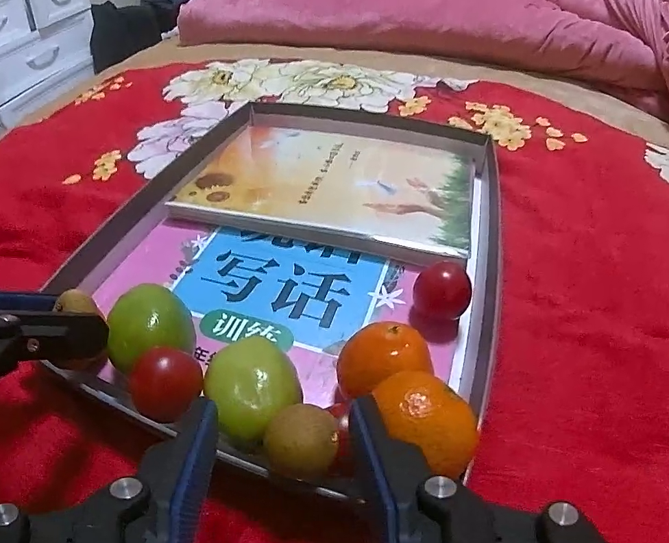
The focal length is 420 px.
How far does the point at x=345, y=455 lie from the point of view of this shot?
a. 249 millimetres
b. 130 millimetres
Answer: b
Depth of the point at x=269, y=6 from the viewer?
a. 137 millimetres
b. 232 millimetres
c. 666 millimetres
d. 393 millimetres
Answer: c
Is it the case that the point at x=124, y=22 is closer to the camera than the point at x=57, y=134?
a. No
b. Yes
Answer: a
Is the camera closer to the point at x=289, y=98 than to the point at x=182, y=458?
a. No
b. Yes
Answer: a
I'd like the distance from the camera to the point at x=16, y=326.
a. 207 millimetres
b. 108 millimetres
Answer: b
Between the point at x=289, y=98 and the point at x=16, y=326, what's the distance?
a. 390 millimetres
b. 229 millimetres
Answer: a
